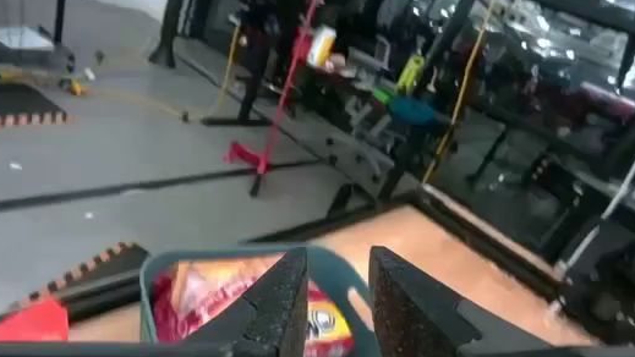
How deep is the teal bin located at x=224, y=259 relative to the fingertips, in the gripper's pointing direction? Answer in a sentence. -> To be level with the teal bin located at x=224, y=259, the gripper must still advance 19.9 centimetres.
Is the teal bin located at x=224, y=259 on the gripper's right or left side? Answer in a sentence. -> To reach the teal bin located at x=224, y=259, the hand has to go left.
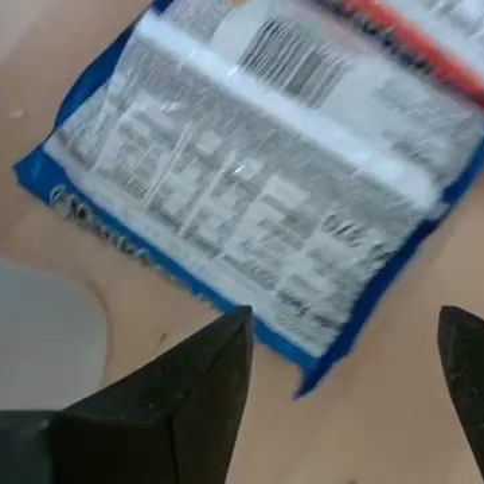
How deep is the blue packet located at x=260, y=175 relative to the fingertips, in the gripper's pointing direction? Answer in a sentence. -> To be level with the blue packet located at x=260, y=175, the gripper must still advance 3.7 centimetres.
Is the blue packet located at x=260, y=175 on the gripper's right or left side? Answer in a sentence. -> To reach the blue packet located at x=260, y=175, the hand has to go left.
